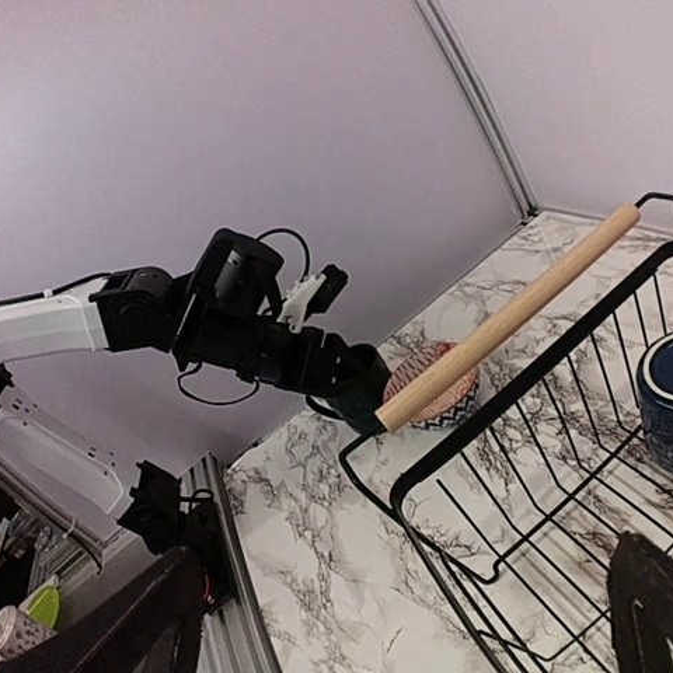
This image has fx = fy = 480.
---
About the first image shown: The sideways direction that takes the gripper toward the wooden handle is right.
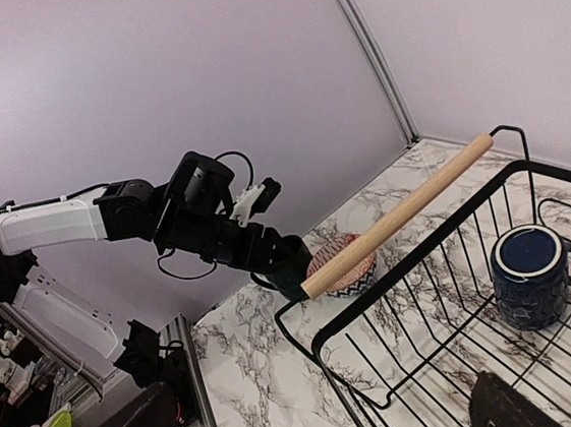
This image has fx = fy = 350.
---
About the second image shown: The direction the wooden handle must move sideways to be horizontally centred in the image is left.
